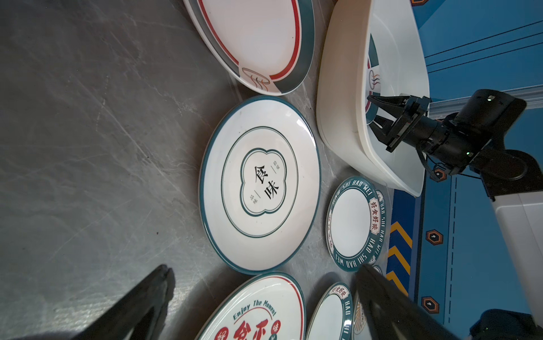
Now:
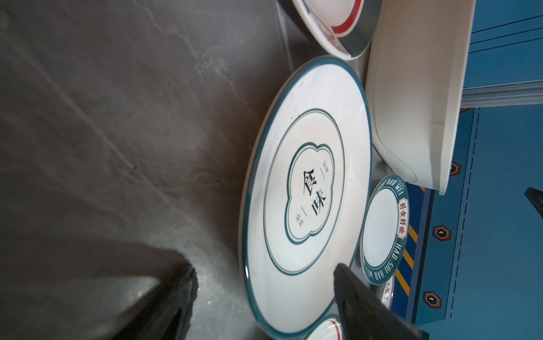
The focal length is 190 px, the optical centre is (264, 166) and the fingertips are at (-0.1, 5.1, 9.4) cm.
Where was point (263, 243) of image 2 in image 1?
[222, 210]
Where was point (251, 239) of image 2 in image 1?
[208, 203]
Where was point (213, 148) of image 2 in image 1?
[188, 150]
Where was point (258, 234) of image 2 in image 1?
[217, 203]
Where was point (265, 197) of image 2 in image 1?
[221, 180]
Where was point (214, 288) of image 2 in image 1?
[190, 231]
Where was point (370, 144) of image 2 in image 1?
[316, 150]
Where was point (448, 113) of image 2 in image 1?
[358, 125]
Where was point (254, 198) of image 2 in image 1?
[208, 174]
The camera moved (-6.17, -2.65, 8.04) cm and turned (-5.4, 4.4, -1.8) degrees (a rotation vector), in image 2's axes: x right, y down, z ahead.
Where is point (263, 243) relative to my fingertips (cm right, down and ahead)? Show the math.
In image 1: (222, 210)
Lens distortion: small
Without the rotation = (222, 210) rotated by (5.4, -4.4, 1.8) degrees = (206, 191)
Disparity in x = 206 - 263 = -57 px
Pixels from centre = 206 - 264 = -58 px
Depth = (focal length × move right - pixels from centre × move ahead) / disparity = (190 × (-6.17) - (-58) × 8.04) / (-57) = (-1172.3 - (-466.32)) / (-57) = -705.98 / (-57) = 12.4 cm
Right of the camera ≈ -0.1 cm
Down from the camera ≈ 4.7 cm
From the fingertips = (right, down, depth) - fingertips = (-0.1, 4.7, 12.4) - (-0.1, 5.1, 9.4) = (0.0, -0.4, 3.0) cm
Between the fingers? no
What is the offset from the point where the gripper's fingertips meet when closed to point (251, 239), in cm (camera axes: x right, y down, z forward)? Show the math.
In image 1: (208, 203)
Lens distortion: small
Without the rotation = (208, 203) rotated by (5.4, -4.4, 1.8) degrees = (192, 183)
Disparity in x = 192 - 251 = -59 px
Pixels from centre = 192 - 264 = -72 px
Depth = (focal length × move right - pixels from centre × move ahead) / disparity = (190 × (-6.17) - (-72) × 8.04) / (-59) = (-1172.3 - (-578.88)) / (-59) = -593.42 / (-59) = 10.1 cm
Right of the camera ≈ -0.7 cm
Down from the camera ≈ 3.6 cm
From the fingertips = (right, down, depth) - fingertips = (-0.7, 3.6, 10.1) - (-0.1, 5.1, 9.4) = (-0.6, -1.5, 0.7) cm
Between the fingers? maybe
